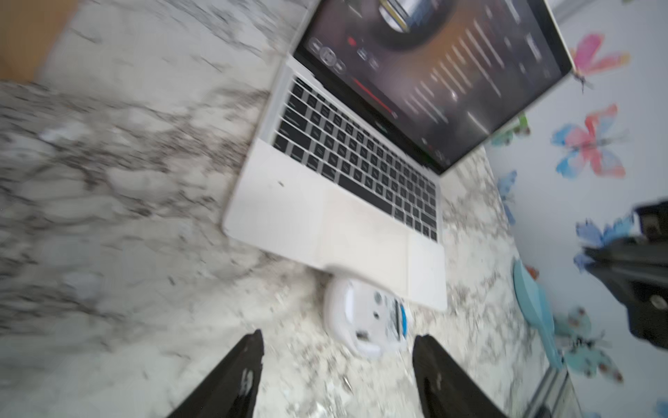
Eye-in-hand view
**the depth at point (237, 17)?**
About 259mm.

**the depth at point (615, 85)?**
About 498mm.

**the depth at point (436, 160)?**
About 372mm.

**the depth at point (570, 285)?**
About 570mm.

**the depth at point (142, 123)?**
About 179mm.

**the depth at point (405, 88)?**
About 291mm.

